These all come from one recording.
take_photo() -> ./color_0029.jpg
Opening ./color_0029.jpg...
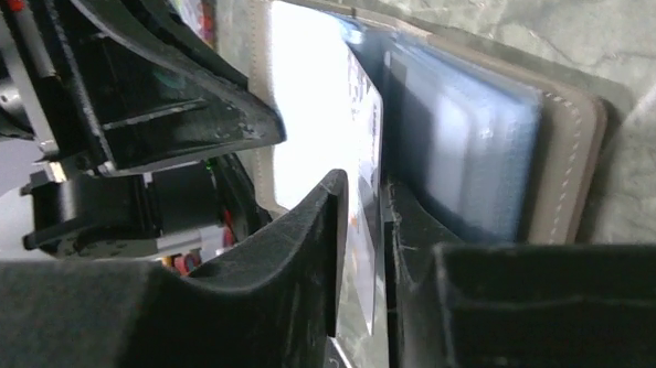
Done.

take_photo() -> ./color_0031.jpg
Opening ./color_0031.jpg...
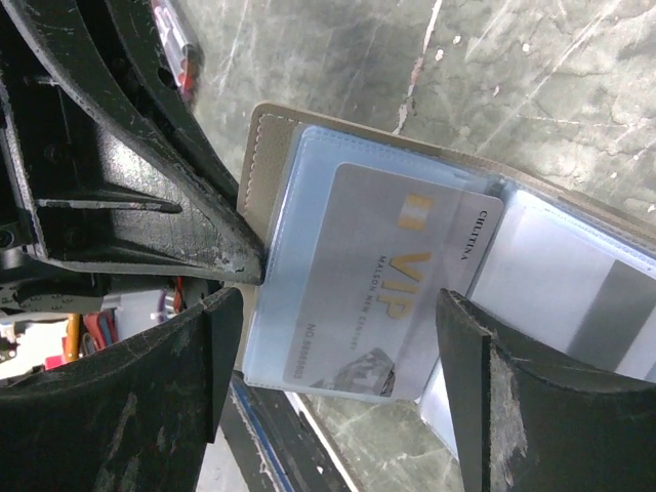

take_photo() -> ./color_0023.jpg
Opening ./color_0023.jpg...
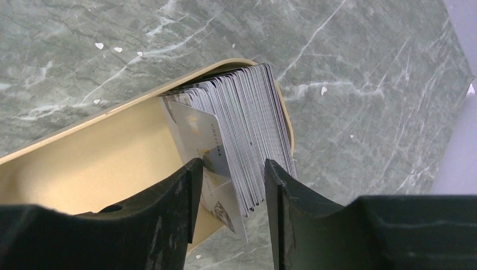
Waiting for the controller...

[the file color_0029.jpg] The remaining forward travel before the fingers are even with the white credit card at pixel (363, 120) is 1.2 centimeters.
